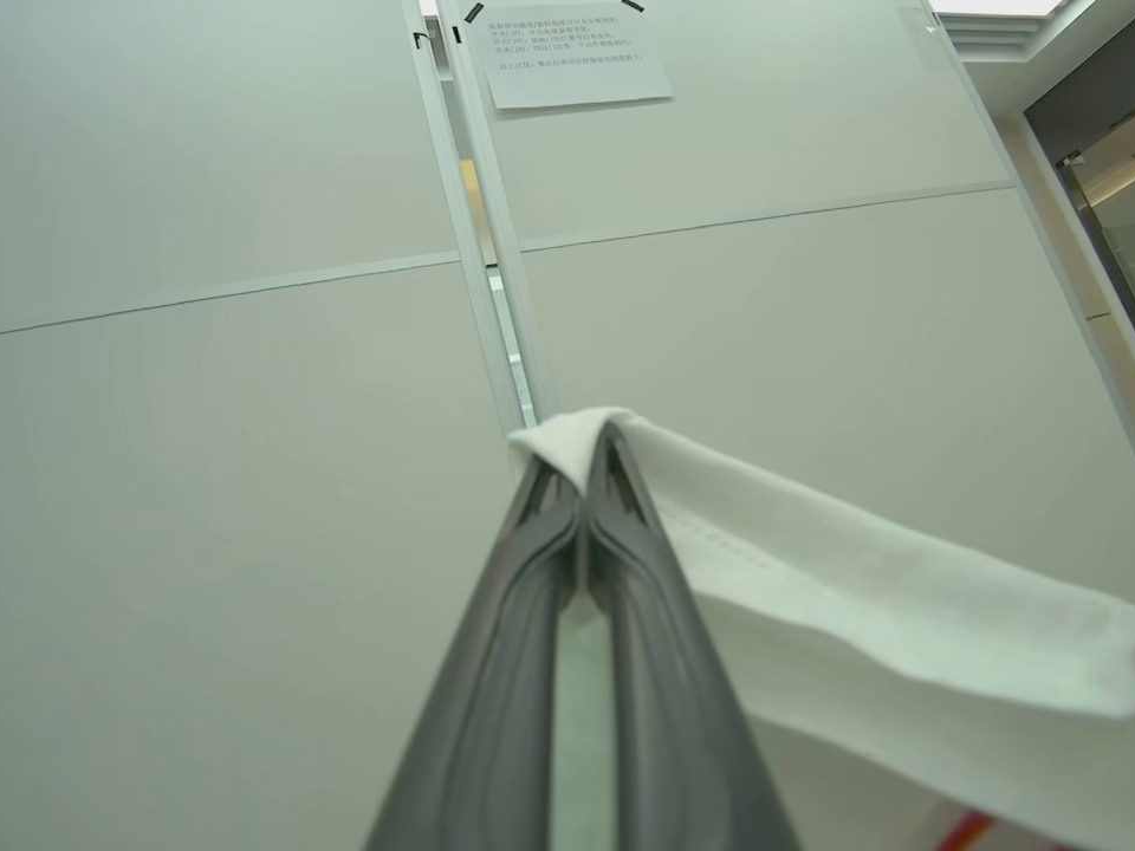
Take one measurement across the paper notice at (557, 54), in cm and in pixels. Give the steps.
Actual size ≈ 30.1 cm
Edge pixels: (473, 59), (652, 50)
Size in pixels = √((652 − 473)² + (59 − 50)²) = 179 px
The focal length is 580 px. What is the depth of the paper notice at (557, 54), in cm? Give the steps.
Distance from the camera = focal length × actual size / size in pixels = 580 × 30.1 / 179 = 97.5 cm
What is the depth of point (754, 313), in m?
0.873
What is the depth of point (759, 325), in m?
0.870
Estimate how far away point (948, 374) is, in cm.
90.4
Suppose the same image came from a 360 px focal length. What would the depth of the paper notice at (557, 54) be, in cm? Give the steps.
Distance from the camera = focal length × actual size / size in pixels = 360 × 30.1 / 179 = 60.5 cm
